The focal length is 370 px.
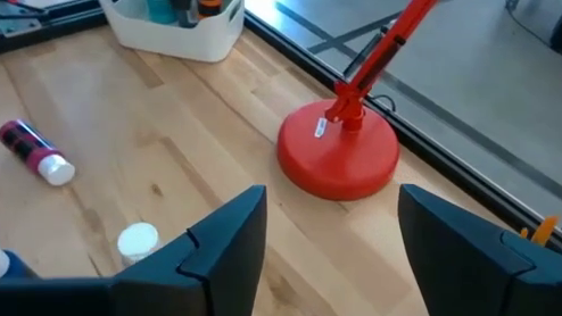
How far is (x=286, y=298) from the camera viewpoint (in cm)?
34.1

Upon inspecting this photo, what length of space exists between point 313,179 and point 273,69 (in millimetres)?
231

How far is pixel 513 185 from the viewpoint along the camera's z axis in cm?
148.5

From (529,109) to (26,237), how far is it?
210.8 centimetres

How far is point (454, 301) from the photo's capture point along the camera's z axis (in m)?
0.075

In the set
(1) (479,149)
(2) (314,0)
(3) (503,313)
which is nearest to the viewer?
(3) (503,313)

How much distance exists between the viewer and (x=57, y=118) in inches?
19.06

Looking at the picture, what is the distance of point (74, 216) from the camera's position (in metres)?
0.392

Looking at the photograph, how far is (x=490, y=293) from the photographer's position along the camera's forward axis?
0.206 feet

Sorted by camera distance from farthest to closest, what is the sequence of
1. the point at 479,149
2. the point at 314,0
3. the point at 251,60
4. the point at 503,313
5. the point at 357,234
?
1. the point at 314,0
2. the point at 479,149
3. the point at 251,60
4. the point at 357,234
5. the point at 503,313

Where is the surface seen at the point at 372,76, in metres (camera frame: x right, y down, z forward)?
(0.099, -0.087, 0.387)

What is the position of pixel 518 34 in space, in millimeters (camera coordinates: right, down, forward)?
(1560, -809, 2273)

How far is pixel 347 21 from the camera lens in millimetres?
2323

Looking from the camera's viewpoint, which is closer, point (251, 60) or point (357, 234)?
point (357, 234)

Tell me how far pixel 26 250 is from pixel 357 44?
2042 millimetres

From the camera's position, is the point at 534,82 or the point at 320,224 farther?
the point at 534,82

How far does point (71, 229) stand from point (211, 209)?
136mm

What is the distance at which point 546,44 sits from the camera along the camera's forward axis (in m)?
2.200

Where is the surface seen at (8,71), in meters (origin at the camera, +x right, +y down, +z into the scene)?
(-0.388, -0.125, 0.546)

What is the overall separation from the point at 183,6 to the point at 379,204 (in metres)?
0.322

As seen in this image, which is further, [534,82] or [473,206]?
[534,82]

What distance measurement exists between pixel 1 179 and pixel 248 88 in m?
0.307

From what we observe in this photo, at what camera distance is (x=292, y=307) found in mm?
335
